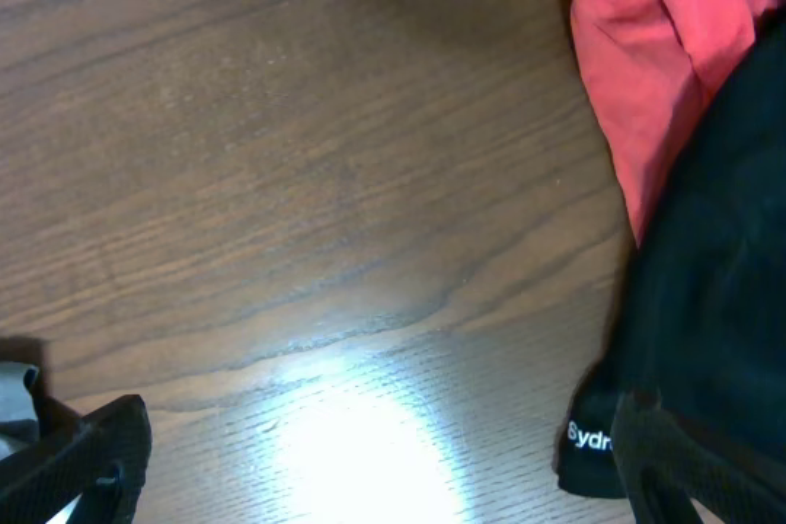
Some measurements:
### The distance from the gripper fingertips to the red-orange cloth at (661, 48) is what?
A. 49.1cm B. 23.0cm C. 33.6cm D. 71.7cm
B

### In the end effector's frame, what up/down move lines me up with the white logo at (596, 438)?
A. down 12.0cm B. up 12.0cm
A

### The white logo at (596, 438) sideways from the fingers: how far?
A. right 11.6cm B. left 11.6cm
A

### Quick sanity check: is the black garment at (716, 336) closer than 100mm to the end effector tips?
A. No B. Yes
A

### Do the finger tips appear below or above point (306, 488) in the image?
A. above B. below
A

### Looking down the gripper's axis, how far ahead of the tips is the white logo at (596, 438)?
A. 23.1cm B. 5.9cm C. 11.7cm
C

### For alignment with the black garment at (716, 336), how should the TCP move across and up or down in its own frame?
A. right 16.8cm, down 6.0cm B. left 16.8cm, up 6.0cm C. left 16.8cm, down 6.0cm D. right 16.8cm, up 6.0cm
A

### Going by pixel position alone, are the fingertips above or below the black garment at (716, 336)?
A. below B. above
A

